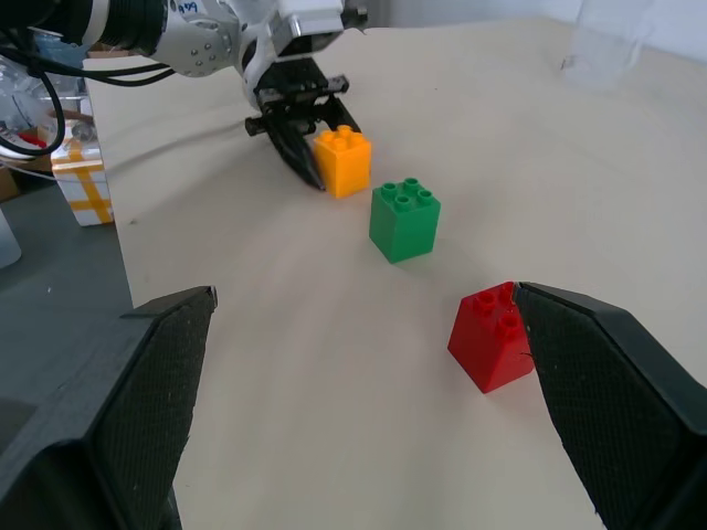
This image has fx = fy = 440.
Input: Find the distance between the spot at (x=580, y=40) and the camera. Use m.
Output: Roughly 0.536 metres.
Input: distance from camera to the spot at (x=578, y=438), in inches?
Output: Estimated at 3.0 inches.
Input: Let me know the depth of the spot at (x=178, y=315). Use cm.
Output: Somewhere near 8.1 centimetres.
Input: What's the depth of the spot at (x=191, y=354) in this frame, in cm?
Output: Approximately 8.7 centimetres.
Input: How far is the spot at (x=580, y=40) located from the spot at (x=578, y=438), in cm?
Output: Close to 60.8 centimetres.
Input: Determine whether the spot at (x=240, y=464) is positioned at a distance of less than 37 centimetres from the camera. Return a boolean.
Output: True
